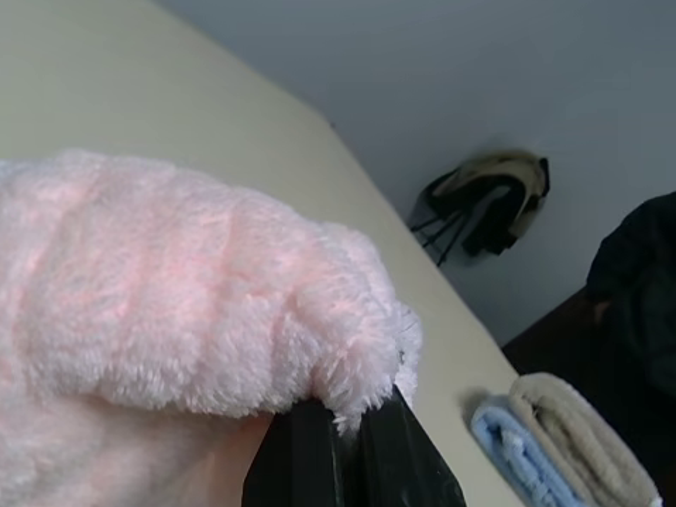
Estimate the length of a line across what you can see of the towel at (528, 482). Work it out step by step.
Physical size ~ 4.4 cm
Edges: (516, 492), (552, 465)
Size in the image = sqrt((552 - 516)**2 + (492 - 465)**2) = 45 px
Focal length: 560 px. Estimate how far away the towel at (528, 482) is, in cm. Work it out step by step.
Depth = focal length * physical size / size in the image = 560 * 4.4 / 45 = 54.8 cm
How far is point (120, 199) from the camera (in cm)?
10.5
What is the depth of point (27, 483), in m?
0.099
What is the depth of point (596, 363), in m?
1.152
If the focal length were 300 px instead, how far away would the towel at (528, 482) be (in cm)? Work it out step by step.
Depth = focal length * physical size / size in the image = 300 * 4.4 / 45 = 29.3 cm
